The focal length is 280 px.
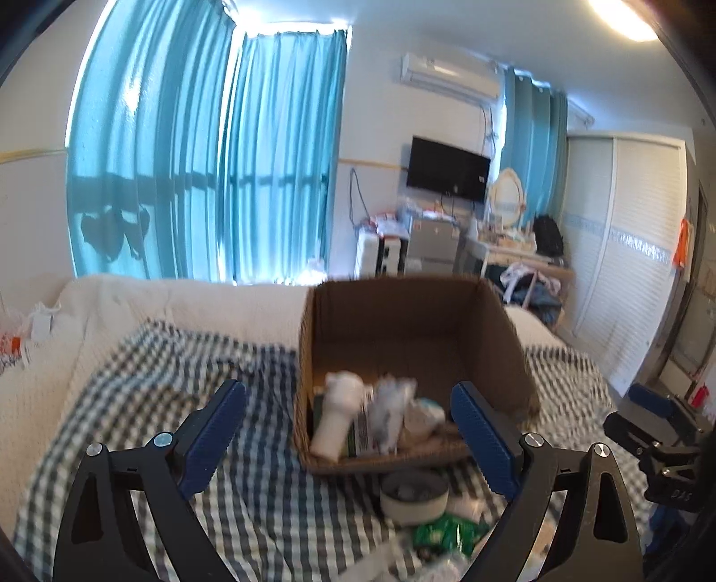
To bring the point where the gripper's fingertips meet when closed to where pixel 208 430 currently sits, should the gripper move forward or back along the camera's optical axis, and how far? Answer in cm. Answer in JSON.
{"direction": "back", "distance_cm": 5.7}

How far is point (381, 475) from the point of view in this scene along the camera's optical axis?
0.29 m

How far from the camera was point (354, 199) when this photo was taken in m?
1.99

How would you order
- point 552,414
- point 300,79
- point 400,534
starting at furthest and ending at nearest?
point 300,79
point 552,414
point 400,534

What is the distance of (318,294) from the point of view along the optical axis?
13.73 inches

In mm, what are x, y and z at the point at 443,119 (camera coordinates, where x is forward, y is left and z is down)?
(1714, -758, -1481)

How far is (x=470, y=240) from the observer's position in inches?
79.32

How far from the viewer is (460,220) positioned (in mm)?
2068

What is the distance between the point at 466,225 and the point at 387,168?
809 mm

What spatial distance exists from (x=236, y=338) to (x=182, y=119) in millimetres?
1391

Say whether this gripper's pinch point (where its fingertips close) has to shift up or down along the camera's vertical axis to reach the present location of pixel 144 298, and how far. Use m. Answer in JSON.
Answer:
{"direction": "up", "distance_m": 0.052}

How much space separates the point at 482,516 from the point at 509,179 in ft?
7.96

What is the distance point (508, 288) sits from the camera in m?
1.61

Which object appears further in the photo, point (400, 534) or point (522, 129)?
point (522, 129)

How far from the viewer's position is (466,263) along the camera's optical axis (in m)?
2.08

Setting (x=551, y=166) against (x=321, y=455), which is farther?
(x=551, y=166)

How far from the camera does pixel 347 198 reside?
1982 mm

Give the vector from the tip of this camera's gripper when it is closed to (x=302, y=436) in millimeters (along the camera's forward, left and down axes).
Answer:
(102, 42, 85)

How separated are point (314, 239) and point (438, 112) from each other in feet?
4.85

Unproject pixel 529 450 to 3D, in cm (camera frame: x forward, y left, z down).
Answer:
(6.2, -5.5, 4.3)

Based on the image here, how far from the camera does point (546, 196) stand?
194.1 cm

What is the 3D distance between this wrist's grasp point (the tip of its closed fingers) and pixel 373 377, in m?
0.30

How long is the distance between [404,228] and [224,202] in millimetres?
1386

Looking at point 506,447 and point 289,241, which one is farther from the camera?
point 289,241

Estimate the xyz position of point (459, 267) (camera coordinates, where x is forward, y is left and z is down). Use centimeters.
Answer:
(215.8, -93.7, -33.4)

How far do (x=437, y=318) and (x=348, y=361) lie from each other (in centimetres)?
15.4

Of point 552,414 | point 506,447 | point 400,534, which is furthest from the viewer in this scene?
point 552,414
